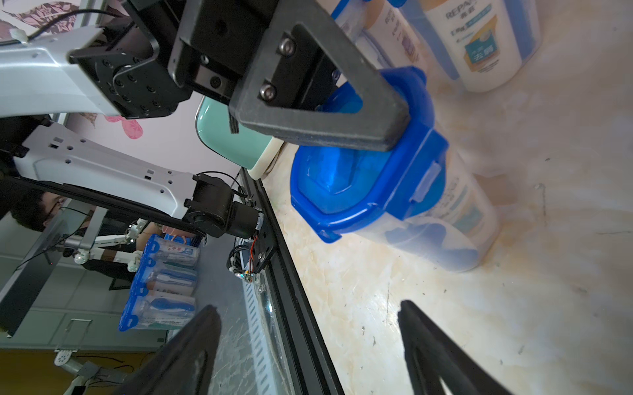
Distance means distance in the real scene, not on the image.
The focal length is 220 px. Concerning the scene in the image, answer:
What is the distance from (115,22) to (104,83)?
71mm

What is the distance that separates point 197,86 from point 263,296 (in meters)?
0.338

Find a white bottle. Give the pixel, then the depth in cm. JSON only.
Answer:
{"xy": [480, 44], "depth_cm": 17.8}

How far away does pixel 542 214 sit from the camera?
15.8cm

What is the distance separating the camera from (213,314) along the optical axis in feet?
0.290

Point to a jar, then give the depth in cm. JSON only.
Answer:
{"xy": [442, 239], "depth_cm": 13.3}

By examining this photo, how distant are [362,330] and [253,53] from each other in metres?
0.246

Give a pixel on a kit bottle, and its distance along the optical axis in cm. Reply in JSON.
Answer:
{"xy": [467, 213], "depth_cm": 13.2}

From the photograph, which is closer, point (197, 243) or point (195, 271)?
point (195, 271)

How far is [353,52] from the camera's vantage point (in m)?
0.093

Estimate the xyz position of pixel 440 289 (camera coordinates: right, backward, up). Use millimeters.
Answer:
(113, -189, -79)

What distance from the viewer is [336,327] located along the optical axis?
252 mm

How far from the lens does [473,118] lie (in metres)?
0.220

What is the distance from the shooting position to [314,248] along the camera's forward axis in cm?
33.0

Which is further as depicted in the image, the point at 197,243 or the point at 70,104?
the point at 197,243

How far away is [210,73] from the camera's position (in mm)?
118

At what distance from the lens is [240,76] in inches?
4.94

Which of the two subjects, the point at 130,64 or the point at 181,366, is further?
the point at 130,64

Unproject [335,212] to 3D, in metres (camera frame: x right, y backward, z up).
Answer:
(0.013, -0.105, -0.010)

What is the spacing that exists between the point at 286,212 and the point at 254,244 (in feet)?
0.313

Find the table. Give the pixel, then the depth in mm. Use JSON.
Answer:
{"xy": [513, 325], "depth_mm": 149}
